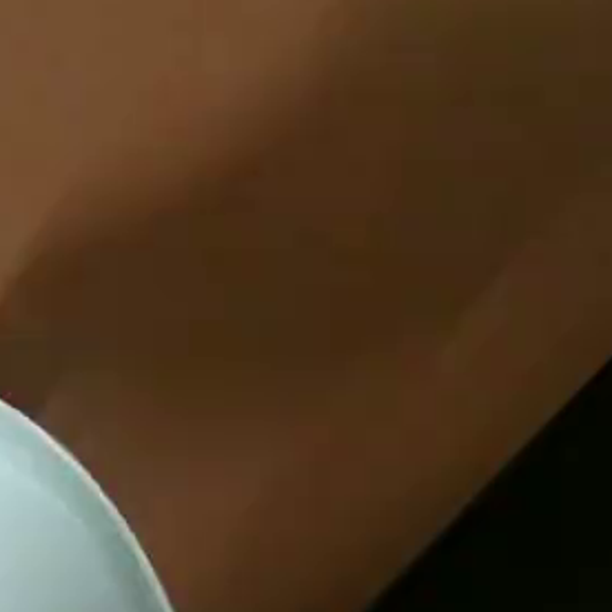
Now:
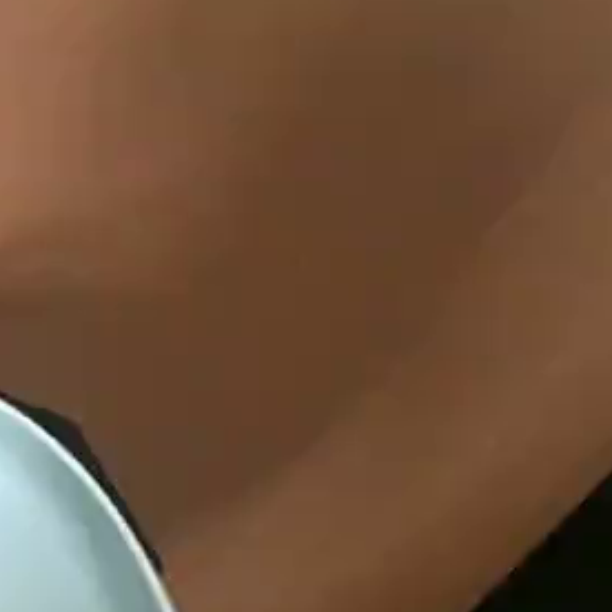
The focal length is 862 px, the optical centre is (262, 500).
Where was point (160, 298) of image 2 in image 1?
out of view
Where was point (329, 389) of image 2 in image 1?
[164, 327]
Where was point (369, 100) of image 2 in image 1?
[123, 57]
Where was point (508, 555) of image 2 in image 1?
[438, 500]
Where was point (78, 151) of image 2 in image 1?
out of view
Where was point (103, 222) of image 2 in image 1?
out of view
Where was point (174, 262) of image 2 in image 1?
out of view
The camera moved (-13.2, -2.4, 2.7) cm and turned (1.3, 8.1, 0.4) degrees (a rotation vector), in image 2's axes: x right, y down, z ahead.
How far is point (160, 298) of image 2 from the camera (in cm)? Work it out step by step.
In image 1: out of view, so can't triangulate
Estimated depth: about 29.1 cm
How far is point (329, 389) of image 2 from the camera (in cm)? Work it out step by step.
In image 1: (164, 327)
Lens distortion: small
Corrected for the turn = (164, 327) rotated by (-1.3, -8.1, -0.4) degrees = (37, 344)
Disparity in x = 37 - 329 = -292 px
Pixels from centre = 37 - 262 = -225 px
Depth = (focal length * move right - pixels from centre * move ahead) / disparity = (862 * (-13.2) - (-225) * 2.7) / (-292) = (-11378.4 - (-607.5)) / (-292) = -10770.9 / (-292) = 36.9 cm
